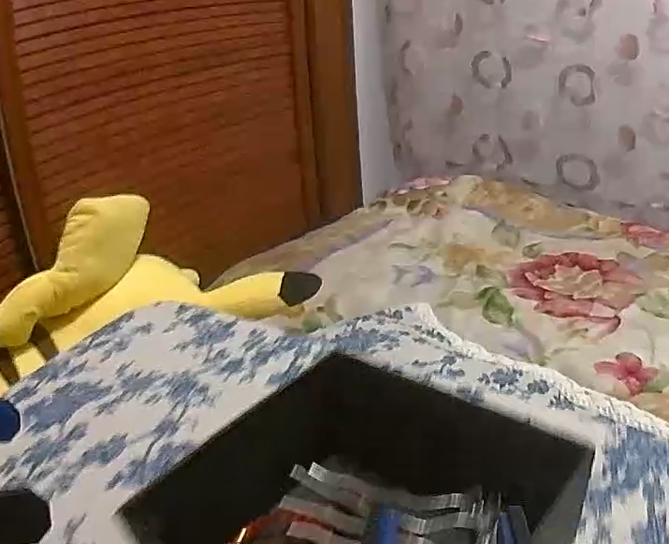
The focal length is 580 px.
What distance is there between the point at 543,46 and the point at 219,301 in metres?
1.616

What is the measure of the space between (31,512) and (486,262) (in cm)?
105.6

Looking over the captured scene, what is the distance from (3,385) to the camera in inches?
22.32

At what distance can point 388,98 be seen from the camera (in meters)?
2.279

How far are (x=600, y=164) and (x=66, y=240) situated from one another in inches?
69.63

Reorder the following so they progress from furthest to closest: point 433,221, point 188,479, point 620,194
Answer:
point 620,194 → point 433,221 → point 188,479

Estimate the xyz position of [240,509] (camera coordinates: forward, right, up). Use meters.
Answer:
(0.234, -0.044, -0.100)

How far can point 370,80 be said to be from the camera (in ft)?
7.394

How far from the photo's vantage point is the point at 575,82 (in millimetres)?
1806

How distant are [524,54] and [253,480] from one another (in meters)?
1.982

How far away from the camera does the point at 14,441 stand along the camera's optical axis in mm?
333

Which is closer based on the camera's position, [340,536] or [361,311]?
[340,536]

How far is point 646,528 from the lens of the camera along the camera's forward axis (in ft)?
0.670

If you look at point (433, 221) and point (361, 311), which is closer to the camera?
point (361, 311)

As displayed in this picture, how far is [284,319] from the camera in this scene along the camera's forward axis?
872mm

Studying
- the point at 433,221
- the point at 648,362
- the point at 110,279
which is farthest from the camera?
the point at 433,221

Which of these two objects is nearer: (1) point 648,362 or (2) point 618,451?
(2) point 618,451

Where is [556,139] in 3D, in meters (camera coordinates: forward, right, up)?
(1.922, 0.763, 0.499)

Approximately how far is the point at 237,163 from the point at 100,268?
0.585m

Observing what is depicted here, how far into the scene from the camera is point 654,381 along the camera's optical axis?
71.7cm

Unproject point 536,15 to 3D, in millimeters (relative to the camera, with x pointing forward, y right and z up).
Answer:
(1799, 649, 928)

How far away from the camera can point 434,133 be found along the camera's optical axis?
221.1cm

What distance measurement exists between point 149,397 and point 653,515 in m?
0.301
